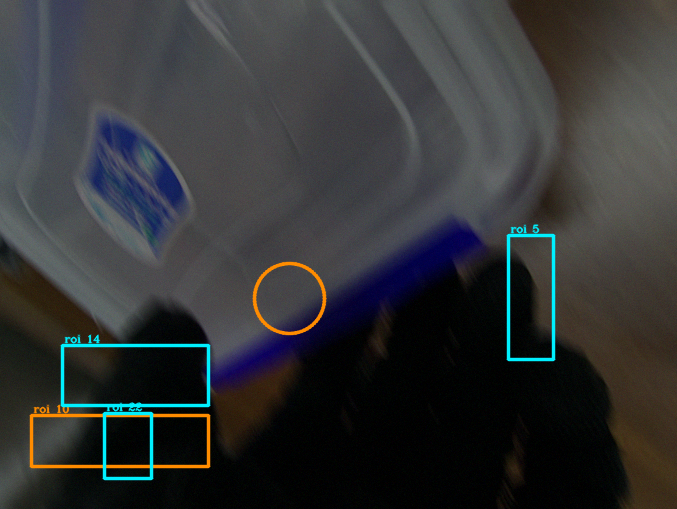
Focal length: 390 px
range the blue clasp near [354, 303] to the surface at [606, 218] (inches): 3.7
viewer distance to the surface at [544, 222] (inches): 5.6
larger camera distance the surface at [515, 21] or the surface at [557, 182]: surface at [557, 182]
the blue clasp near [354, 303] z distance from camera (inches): 4.8
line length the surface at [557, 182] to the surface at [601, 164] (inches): 0.5
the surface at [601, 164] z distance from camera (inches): 4.9
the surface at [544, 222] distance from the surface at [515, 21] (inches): 2.7
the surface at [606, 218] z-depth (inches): 5.3
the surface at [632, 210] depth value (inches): 5.1
